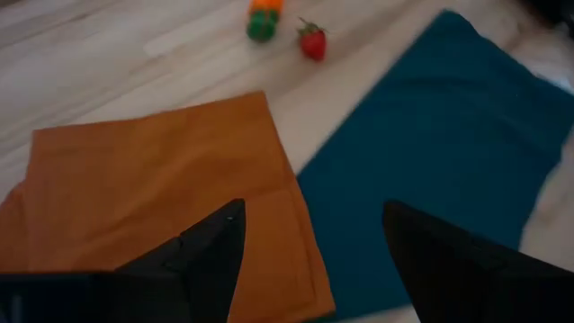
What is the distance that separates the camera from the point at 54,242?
0.771 ft

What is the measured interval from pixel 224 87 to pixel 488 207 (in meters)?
0.326

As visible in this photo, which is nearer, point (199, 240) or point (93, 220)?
point (199, 240)

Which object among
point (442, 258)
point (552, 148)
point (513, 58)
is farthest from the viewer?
point (513, 58)

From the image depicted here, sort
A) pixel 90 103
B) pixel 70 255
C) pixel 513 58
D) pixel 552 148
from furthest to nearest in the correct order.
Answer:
pixel 513 58 > pixel 552 148 > pixel 90 103 > pixel 70 255

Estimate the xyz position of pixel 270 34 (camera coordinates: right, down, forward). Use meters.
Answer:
(-0.019, -0.148, 0.340)

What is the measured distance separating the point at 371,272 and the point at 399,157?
12.9 centimetres

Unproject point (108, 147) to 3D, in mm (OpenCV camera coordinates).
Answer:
(-173, -14, 282)

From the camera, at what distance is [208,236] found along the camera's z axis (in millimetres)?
74

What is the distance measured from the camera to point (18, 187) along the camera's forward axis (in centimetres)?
25.6

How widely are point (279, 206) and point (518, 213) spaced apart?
274 millimetres

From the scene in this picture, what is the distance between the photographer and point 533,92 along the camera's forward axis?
387 millimetres

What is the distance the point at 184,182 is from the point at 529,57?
19.65 inches

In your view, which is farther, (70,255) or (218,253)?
(70,255)

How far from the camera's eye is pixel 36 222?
240mm

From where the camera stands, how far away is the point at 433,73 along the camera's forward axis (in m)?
0.374

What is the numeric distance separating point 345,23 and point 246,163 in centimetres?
23.8

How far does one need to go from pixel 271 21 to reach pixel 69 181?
26.1 centimetres

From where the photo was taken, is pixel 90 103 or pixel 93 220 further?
pixel 90 103

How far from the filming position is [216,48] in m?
0.346

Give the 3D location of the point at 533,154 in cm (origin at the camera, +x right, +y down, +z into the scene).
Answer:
(30.3, -0.9, 35.3)

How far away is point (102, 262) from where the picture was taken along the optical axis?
23.6 centimetres

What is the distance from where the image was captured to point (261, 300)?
0.805 feet
